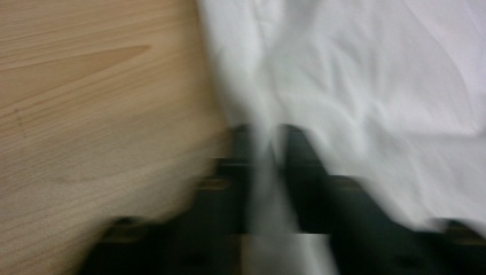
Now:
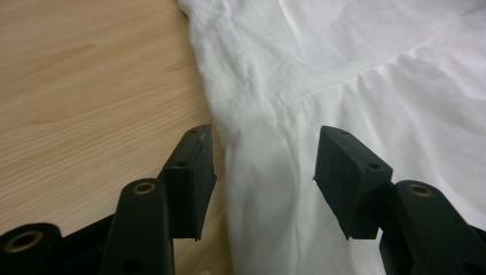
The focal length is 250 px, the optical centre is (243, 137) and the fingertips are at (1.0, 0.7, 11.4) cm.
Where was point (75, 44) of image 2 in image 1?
[119, 42]
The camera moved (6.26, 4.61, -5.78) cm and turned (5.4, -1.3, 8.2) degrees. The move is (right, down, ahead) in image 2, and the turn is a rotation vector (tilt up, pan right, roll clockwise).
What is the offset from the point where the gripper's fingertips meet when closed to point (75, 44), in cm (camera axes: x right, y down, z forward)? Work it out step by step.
In image 1: (119, 42)
Lens distortion: small
Corrected for the turn = (119, 42) rotated by (-5.4, 1.3, -8.2) degrees = (119, 86)
Parallax in x = 119 − 75 = 44 px
Pixels from centre = 119 − 243 = -124 px
Depth = (focal length × move right − pixels from centre × move ahead) ÷ parallax = (250 × 6.26 − (-124) × (-5.78)) ÷ 44 = (1565 − 716.72) ÷ 44 = 848.28 ÷ 44 = 19.3 cm
Right of the camera ≈ -13.2 cm
Down from the camera ≈ -7.3 cm
Offset = (right, down, depth) − fingertips = (-13.2, -7.3, 19.3) − (1.0, 0.7, 11.4) = (-14.2, -8.0, 7.9) cm
Between the fingers? no
